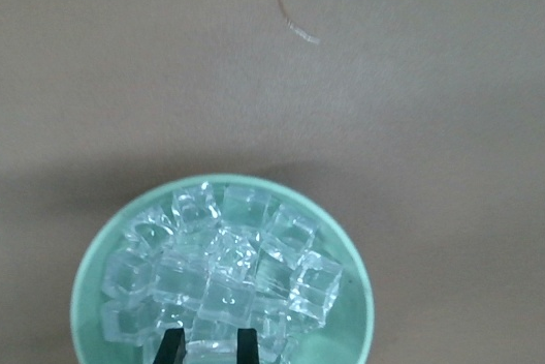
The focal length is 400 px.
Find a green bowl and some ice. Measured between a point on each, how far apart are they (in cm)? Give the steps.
Green bowl: at (331, 353), depth ≈ 19.0 cm
Ice: at (318, 275), depth ≈ 19.0 cm
Difference across the image ≈ 3.8 cm
Depth difference = 19.0 − 19.0 = 0.0 cm
Distance = √(difference across the image² + depth difference²) = √(3.8² + 0.0²) = 3.8 cm
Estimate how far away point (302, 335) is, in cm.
19.5
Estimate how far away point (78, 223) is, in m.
0.223
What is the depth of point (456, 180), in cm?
21.9
